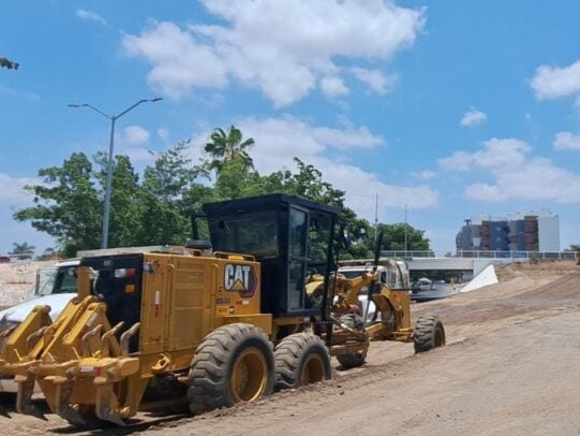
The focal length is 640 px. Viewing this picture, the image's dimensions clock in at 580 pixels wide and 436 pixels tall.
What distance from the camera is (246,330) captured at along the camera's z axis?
7.80m

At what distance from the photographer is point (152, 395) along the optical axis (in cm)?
802

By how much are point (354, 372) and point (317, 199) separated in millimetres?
26056

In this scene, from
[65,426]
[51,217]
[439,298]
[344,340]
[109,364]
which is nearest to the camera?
[109,364]

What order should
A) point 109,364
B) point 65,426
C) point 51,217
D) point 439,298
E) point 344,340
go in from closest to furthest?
point 109,364, point 65,426, point 344,340, point 51,217, point 439,298

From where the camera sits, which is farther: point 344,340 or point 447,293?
point 447,293

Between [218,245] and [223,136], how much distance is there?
44.4m

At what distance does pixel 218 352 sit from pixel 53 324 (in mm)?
1808

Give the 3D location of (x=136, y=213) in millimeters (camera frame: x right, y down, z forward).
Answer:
(-7574, -236, 32067)

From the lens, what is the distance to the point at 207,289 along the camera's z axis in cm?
820

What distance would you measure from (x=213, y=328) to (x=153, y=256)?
57.0 inches

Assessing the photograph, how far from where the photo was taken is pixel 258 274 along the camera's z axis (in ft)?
30.4

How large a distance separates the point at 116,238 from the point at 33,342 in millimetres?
25726

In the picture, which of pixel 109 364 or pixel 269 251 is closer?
pixel 109 364

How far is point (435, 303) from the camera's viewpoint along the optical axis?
140ft

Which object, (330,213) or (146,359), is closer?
(146,359)

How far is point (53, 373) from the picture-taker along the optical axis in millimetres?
6185

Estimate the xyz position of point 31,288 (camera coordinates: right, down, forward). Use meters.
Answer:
(-18.60, 5.07, 46.96)

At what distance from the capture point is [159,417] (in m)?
8.06

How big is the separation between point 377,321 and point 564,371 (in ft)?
15.4

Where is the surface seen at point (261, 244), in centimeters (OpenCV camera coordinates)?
(-43, 40, 972)

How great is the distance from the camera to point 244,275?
352 inches

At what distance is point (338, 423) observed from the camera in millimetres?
6712
